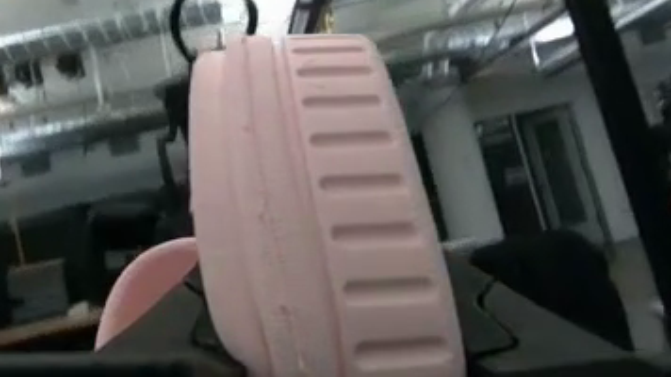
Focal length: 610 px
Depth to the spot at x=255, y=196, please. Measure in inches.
2.6 in
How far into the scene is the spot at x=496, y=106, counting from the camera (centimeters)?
572.7 cm
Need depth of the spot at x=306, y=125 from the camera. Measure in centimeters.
7.0 cm
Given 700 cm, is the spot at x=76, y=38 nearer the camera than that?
Yes
